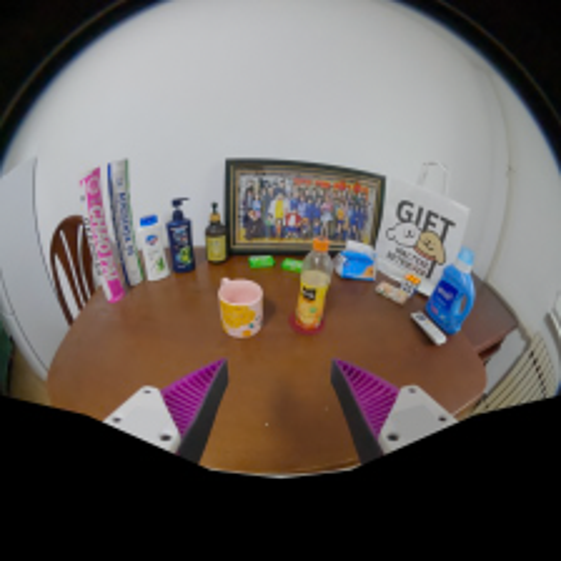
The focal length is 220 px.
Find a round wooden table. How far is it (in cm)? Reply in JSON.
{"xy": [276, 396], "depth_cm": 35.3}
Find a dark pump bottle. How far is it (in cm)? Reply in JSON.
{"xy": [181, 236], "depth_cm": 61.1}
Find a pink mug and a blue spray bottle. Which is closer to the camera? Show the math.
Pink mug: pixel (241, 306), depth ≈ 41.9 cm
Blue spray bottle: pixel (452, 296), depth ≈ 47.9 cm
Depths: 41.9 < 47.9
Answer: pink mug
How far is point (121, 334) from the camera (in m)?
0.421
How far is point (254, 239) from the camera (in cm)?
79.6
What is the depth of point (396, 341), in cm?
47.4
